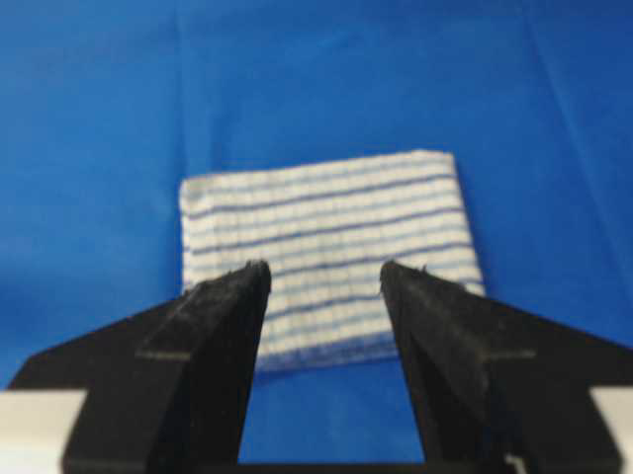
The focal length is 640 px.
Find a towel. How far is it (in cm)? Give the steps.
Position in the image: (326, 222)
Edges: (183, 279), (471, 246)
Size in pixels = √((471 - 183)² + (279 - 246)²) = 290 px
Actual size ≈ 18.5 cm
Distance = focal length · actual size / size in pixels = 640 · 18.5 / 290 = 40.8 cm
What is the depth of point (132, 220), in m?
0.441
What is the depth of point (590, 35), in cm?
50.7
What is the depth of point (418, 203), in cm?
42.6
